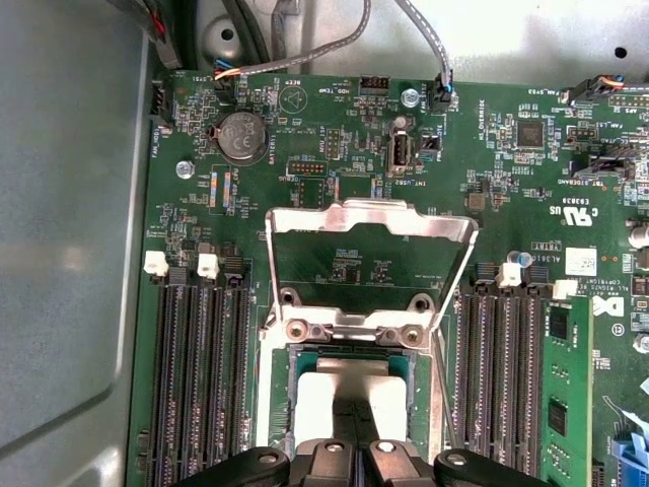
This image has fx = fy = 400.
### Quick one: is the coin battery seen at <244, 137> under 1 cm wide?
No.

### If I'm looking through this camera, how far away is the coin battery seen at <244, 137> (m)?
0.165 m.

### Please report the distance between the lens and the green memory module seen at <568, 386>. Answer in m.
0.143 m.

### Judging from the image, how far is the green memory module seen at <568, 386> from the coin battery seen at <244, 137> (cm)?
15.6 cm.

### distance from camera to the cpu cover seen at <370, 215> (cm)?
11.4 cm.

